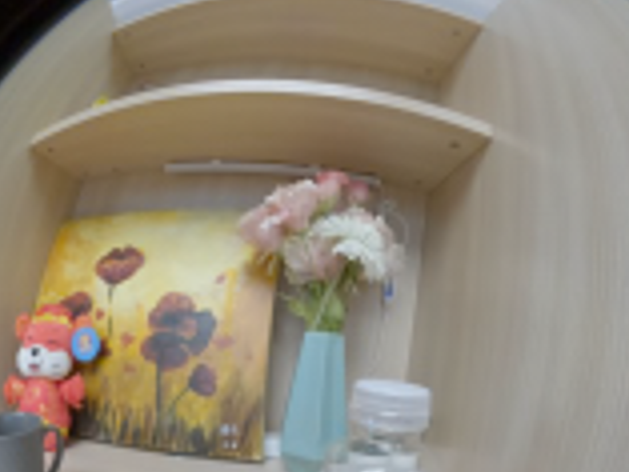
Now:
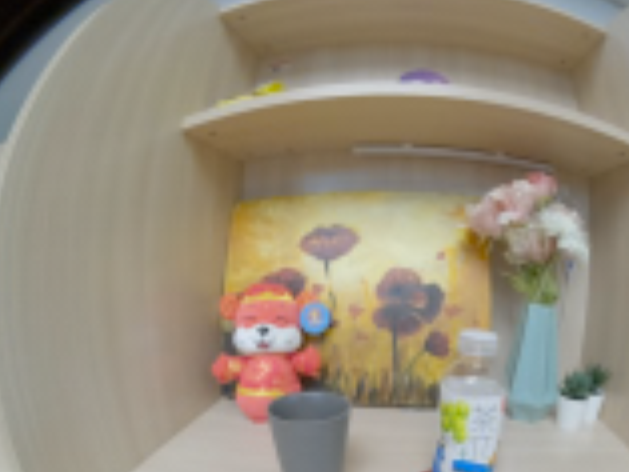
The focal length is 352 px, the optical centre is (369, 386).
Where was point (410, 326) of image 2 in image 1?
[177, 358]
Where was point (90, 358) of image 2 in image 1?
out of view
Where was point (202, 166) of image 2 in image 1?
[37, 182]
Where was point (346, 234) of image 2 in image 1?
[134, 255]
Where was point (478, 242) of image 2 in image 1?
[259, 260]
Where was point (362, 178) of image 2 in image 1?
[170, 198]
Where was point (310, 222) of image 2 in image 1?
[109, 243]
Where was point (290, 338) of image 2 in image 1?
[57, 362]
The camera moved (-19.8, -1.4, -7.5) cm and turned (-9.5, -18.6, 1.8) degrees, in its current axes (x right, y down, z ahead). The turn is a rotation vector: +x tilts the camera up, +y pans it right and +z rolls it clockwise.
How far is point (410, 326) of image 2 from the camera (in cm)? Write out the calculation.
Match in image 1: (177, 358)
Lens distortion: too large to triangulate
Estimated depth ~ 59.6 cm
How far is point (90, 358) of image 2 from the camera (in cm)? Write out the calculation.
Match in image 1: out of view, so can't triangulate
Estimated depth ~ 30.9 cm
